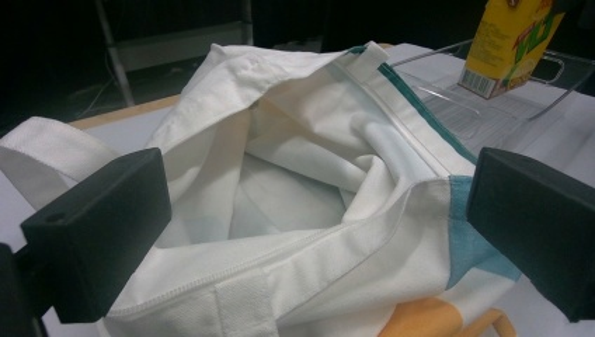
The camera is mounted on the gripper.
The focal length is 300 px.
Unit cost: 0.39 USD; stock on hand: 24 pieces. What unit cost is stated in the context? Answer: The stated unit cost is 0.39 USD.
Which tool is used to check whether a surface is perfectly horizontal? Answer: A spirit level
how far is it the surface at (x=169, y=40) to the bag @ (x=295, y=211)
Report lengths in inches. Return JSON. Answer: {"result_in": 67.8}
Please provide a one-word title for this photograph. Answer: Tote
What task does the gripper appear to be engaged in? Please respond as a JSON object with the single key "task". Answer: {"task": "reaching toward an open fabric bag"}
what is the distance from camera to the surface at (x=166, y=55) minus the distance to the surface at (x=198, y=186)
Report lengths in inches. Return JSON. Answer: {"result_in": 56.9}
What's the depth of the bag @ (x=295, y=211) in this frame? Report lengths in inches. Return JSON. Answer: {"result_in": 10.7}
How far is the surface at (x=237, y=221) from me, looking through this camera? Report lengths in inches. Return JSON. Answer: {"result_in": 9.4}
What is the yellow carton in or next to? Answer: A clear plastic container
